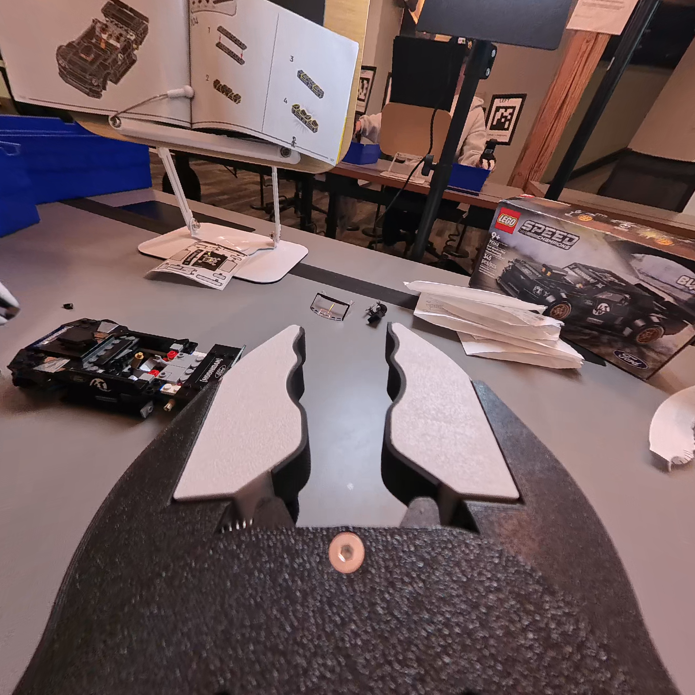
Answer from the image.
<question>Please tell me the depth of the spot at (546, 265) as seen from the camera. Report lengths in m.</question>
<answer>0.400 metres</answer>
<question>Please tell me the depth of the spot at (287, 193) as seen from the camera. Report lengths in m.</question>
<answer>3.571 metres</answer>
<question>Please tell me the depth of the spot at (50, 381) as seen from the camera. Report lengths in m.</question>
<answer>0.214 metres</answer>
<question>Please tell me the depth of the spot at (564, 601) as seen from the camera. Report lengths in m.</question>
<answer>0.045 metres</answer>
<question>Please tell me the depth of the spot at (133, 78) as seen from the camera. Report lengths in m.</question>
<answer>0.313 metres</answer>
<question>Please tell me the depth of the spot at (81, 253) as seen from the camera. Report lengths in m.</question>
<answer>0.406 metres</answer>
